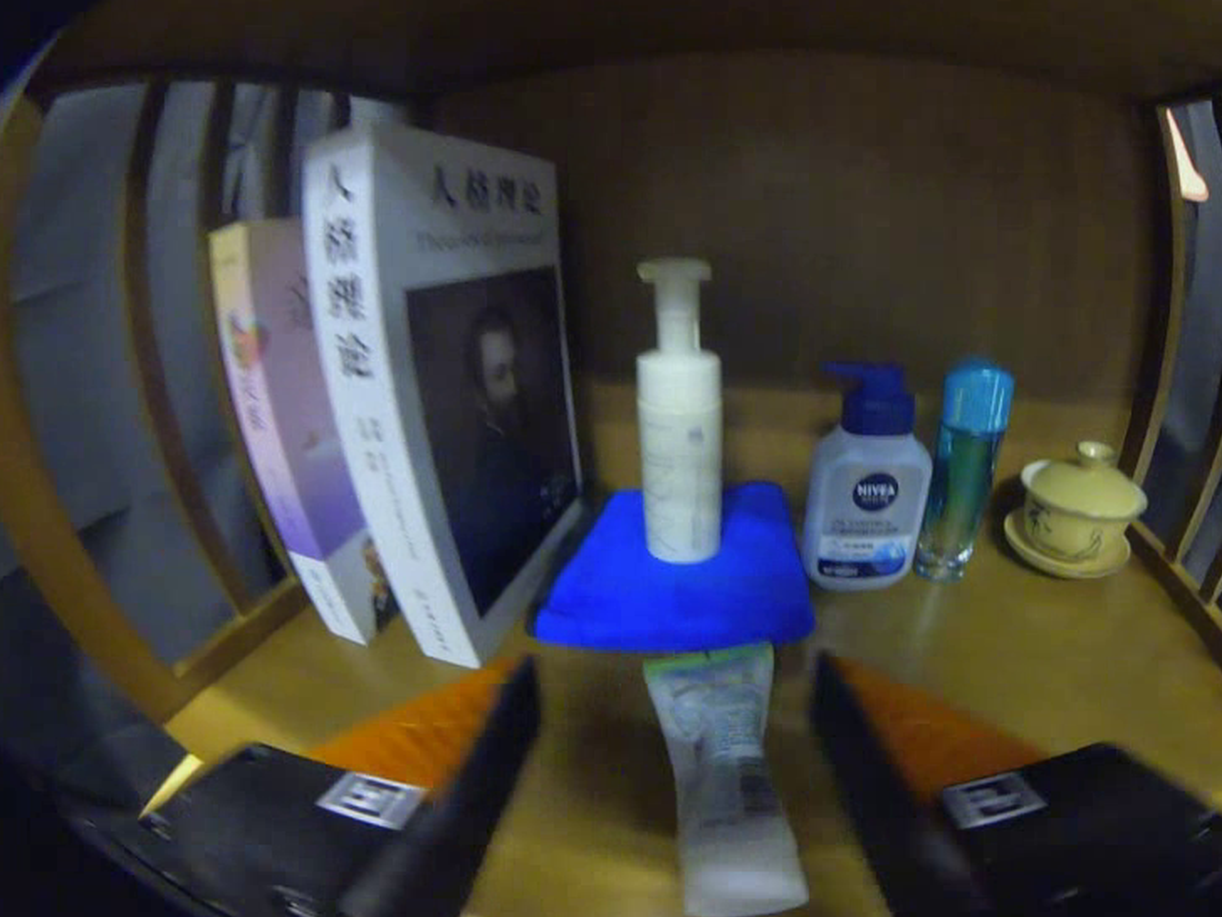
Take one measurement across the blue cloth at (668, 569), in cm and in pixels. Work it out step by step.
Real size ~ 12.5 cm
Edge pixels: (557, 577), (799, 561)
Apparent size = sqrt((799 - 557)**2 + (577 - 561)**2) = 243 px
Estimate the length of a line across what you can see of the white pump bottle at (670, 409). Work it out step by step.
Real size ~ 4.0 cm
Edge pixels: (638, 411), (720, 408)
Apparent size = sqrt((720 - 638)**2 + (411 - 408)**2) = 82 px
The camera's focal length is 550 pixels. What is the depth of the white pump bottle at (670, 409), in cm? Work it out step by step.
Depth = focal length * real size / apparent size = 550 * 4.0 / 82 = 26.8 cm
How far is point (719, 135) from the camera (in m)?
0.288
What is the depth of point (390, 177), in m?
0.148
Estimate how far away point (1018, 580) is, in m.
0.279
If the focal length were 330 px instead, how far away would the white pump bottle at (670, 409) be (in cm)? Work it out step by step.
Depth = focal length * real size / apparent size = 330 * 4.0 / 82 = 16.1 cm
